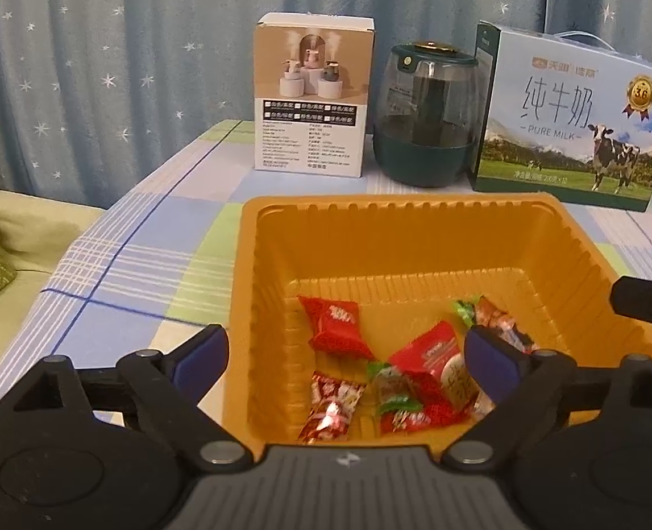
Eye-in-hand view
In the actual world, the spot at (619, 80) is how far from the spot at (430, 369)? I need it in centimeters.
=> 43.1 cm.
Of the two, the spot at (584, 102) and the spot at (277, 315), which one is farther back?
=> The spot at (584, 102).
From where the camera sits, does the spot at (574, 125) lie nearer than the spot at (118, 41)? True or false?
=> True.
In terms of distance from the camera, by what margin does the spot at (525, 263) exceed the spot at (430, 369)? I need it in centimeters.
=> 12.4 cm.
